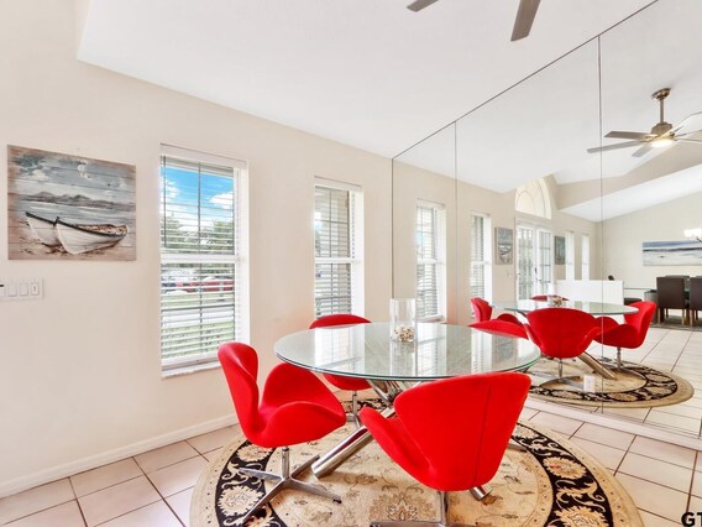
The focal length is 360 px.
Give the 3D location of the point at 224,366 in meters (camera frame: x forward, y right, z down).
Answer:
(1.84, -0.63, 0.52)

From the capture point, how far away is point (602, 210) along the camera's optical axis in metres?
2.83

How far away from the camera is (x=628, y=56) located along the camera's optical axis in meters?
2.65

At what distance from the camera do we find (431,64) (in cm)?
267

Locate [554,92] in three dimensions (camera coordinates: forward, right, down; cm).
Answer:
(316, 182, -153)

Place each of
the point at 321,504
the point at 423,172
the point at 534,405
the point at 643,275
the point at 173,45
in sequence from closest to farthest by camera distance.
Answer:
the point at 321,504
the point at 173,45
the point at 643,275
the point at 534,405
the point at 423,172

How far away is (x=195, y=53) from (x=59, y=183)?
3.84 feet

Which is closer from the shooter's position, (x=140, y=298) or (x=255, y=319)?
(x=140, y=298)

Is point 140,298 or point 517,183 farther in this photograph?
point 517,183

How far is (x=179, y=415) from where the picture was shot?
2779 millimetres

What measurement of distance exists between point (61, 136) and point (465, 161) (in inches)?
139

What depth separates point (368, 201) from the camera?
4.21 metres

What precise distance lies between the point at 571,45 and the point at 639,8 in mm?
444

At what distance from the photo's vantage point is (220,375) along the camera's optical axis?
3.00 metres

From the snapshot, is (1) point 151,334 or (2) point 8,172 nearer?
(2) point 8,172

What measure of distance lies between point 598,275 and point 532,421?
4.33 ft

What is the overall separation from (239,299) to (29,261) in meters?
1.38

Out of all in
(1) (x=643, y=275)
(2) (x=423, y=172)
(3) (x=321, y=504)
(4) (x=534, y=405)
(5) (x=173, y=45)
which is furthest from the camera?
(2) (x=423, y=172)

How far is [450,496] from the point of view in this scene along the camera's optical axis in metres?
1.95

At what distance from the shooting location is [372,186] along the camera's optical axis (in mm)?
4262

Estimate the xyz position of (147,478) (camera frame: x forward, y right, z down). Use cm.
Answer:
(227, -124, 132)

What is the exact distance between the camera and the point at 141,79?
261 centimetres

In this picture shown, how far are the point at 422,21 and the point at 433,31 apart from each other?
131 mm
